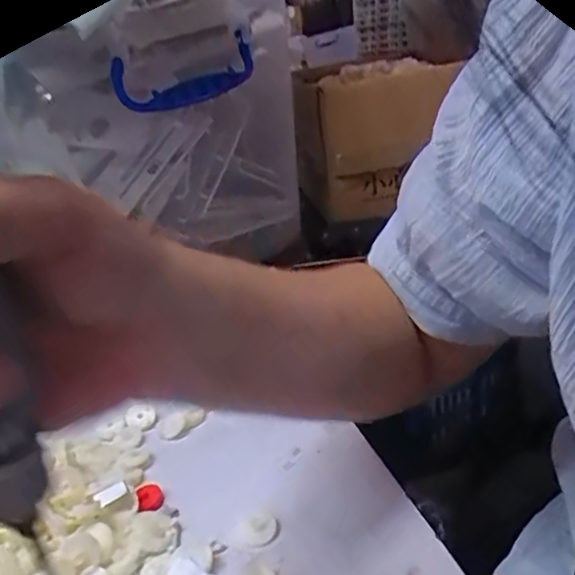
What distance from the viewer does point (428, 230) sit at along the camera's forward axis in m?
0.307

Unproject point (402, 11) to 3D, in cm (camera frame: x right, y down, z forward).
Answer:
(35.5, -85.2, 186.2)

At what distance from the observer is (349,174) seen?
0.770 metres

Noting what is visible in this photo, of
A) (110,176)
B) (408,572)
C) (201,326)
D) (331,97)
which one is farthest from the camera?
(331,97)

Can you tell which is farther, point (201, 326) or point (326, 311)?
point (326, 311)

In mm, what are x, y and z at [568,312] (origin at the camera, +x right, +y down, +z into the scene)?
(123, 11, 263)

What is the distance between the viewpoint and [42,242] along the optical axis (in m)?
0.149

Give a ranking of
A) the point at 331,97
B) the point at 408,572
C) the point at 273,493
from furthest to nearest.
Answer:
the point at 331,97 → the point at 273,493 → the point at 408,572

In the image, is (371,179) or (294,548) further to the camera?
(371,179)

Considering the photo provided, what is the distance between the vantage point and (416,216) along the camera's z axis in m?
0.318

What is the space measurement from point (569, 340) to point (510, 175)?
0.256ft

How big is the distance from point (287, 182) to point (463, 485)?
2.124 ft

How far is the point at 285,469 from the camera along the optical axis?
411 mm

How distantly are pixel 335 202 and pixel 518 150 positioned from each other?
0.484m

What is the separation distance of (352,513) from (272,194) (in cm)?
47.6

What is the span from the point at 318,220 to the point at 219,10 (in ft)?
0.946

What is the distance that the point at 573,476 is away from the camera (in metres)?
0.407

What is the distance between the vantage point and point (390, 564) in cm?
32.7

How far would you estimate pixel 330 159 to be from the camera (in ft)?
2.467

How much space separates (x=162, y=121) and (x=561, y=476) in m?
0.475

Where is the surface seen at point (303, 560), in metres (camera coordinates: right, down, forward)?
(0.009, 0.153, 0.336)

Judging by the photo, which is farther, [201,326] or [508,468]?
[508,468]

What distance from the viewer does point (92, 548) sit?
13.52 inches
